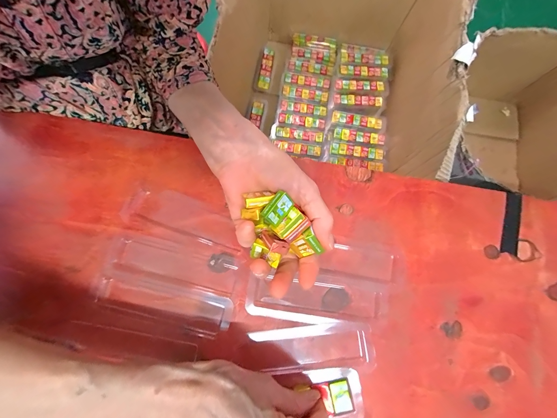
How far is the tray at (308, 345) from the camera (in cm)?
24.9
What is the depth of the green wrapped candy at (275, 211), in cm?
19.6
